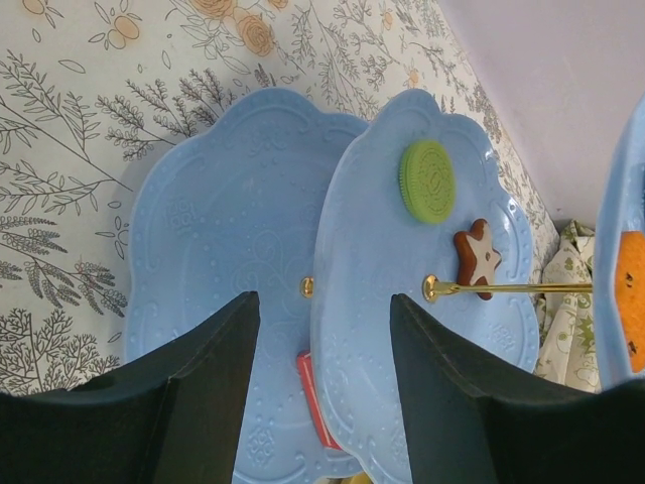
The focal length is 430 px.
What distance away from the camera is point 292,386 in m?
0.28

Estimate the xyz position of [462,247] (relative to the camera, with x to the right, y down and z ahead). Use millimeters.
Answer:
(79, 3, 243)

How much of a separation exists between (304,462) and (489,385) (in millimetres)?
246

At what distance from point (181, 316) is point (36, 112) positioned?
4.70 inches

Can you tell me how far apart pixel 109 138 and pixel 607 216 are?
0.22 metres

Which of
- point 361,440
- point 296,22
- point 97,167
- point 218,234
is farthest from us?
point 296,22

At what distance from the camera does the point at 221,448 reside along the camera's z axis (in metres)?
0.10

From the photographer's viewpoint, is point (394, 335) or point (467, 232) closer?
point (394, 335)

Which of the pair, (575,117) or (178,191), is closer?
(178,191)

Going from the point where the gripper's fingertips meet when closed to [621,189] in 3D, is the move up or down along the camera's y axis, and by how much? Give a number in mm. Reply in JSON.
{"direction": "up", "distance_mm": 36}

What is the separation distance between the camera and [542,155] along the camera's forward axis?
1.967 feet

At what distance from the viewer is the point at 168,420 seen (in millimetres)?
69

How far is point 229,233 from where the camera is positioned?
0.25 metres

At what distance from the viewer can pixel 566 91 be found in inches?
20.01

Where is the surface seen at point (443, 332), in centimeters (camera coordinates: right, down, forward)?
(2.9, 2.2, 10.4)

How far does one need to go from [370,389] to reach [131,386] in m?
0.13

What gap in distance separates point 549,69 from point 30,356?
55.7 cm

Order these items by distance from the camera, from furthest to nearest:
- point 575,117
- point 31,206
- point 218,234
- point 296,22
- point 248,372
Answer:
point 575,117, point 296,22, point 218,234, point 31,206, point 248,372

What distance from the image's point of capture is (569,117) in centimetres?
53.4

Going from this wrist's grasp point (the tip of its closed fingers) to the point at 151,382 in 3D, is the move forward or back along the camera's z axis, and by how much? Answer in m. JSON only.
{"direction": "back", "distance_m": 0.076}

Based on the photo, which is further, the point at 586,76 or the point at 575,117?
the point at 575,117

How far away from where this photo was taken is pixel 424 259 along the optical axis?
0.23 m

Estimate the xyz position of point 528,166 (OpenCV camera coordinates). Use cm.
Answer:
(29.4, -10.7, 61.0)

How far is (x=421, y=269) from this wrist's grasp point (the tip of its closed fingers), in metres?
0.09

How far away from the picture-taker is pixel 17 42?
201 millimetres

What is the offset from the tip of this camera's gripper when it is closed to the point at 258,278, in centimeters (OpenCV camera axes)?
(-4.0, 0.2, 11.6)

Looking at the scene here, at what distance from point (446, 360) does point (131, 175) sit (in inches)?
7.94
